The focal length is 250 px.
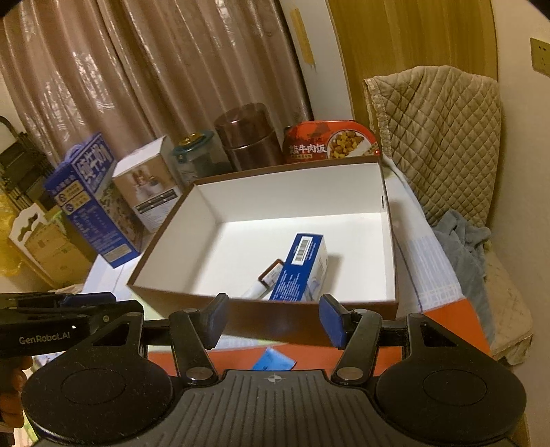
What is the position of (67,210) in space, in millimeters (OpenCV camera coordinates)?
(-438, -58, 413)

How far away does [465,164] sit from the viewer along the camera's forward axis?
53.2cm

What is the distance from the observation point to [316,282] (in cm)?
33.5

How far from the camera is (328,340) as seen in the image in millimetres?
281

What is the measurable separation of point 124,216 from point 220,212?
0.248 m

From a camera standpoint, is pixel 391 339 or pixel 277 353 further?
pixel 277 353

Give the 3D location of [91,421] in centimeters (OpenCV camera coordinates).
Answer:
(-3.8, 3.8, 3.2)

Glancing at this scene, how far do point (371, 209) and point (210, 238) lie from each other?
31.3 centimetres

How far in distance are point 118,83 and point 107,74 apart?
0.328 feet

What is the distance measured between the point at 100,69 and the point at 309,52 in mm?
1185

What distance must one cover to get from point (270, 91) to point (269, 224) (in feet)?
3.461

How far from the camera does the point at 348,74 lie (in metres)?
0.468

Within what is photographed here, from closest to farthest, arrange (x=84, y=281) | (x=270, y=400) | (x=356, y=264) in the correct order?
(x=270, y=400), (x=356, y=264), (x=84, y=281)

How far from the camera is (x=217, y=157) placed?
52.5cm

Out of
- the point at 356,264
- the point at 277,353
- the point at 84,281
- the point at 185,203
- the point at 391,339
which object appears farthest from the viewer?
the point at 84,281

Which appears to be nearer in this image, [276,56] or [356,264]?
[356,264]

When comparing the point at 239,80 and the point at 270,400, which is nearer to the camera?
the point at 270,400

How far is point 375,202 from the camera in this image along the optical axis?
0.407 metres

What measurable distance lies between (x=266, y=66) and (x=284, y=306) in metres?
1.324

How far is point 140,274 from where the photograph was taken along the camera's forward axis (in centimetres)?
33.8

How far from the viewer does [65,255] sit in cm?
96.1

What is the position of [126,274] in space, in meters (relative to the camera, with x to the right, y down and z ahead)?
(-0.341, 0.084, 0.518)

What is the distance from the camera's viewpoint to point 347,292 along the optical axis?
1.134 ft
